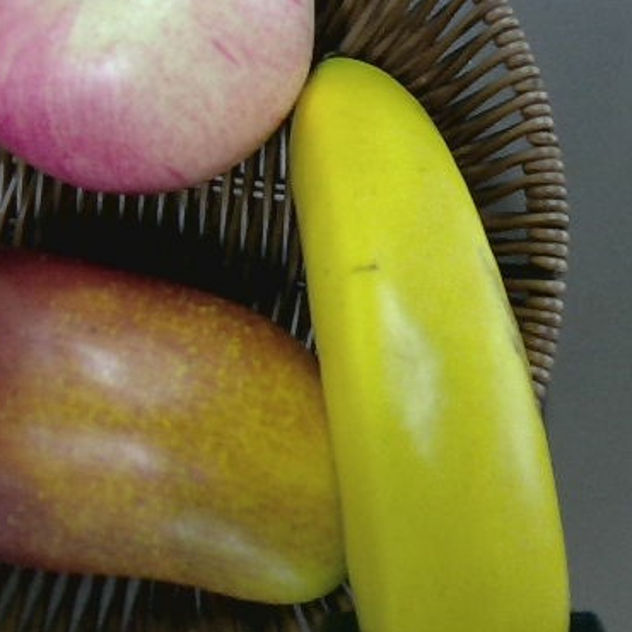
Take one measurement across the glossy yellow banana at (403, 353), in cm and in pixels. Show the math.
True size ≈ 3.6 cm
Opposite edges: (322, 366), (519, 337)
Size in the image = √((519 - 322)² + (366 - 337)²) = 199 px
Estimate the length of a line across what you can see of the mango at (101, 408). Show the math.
True size ≈ 6.2 cm
Opposite edges: (77, 570), (122, 271)
Size in the image = √((122 - 77)² + (570 - 271)²) = 302 px
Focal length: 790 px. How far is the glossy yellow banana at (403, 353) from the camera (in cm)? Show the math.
Depth = focal length · true size / size in the image = 790 · 3.6 / 199 = 14.3 cm
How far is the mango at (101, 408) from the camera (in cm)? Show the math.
Depth = focal length · true size / size in the image = 790 · 6.2 / 302 = 16.2 cm
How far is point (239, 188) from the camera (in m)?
0.214
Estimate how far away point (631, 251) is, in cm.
23.4
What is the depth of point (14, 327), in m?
0.158
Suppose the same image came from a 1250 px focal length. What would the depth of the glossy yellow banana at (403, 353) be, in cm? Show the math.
Depth = focal length · true size / size in the image = 1250 · 3.6 / 199 = 22.6 cm
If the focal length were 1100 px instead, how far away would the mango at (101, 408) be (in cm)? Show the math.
Depth = focal length · true size / size in the image = 1100 · 6.2 / 302 = 22.6 cm
